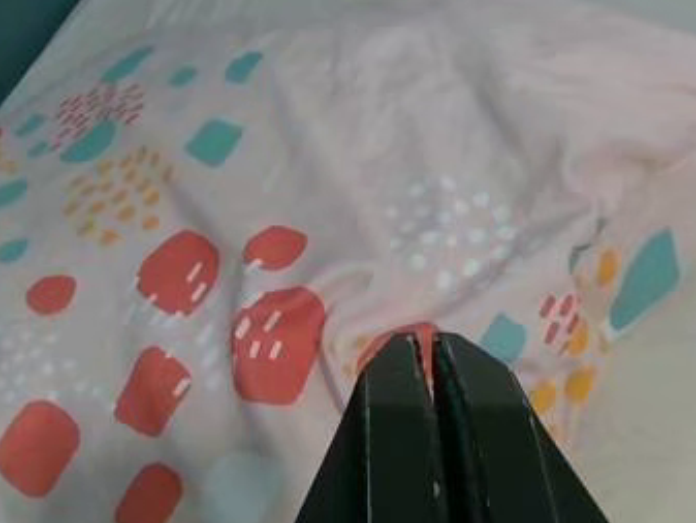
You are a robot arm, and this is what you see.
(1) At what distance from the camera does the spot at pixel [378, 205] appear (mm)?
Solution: 322 millimetres
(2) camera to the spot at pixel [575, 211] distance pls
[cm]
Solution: 32.1 centimetres
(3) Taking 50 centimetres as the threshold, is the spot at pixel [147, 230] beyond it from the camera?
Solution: no
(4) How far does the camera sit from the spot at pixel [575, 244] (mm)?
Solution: 315 millimetres
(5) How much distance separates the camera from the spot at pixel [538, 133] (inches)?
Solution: 13.2 inches
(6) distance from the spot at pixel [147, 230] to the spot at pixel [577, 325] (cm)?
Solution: 16.9 centimetres
